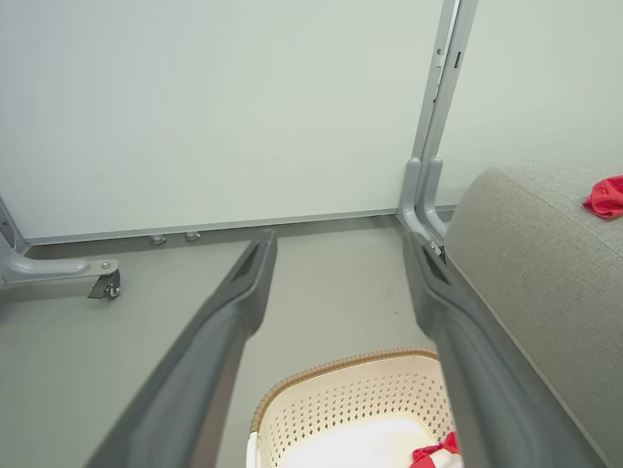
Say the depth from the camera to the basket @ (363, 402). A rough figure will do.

Estimated at 50 cm.

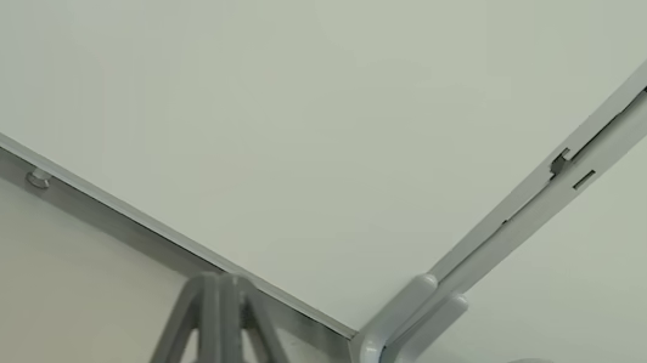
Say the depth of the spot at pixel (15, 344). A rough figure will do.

Estimated at 65 cm.

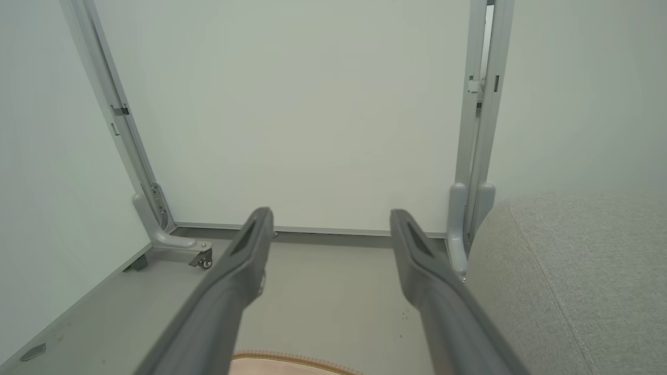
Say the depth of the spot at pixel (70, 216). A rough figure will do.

Estimated at 71 cm.

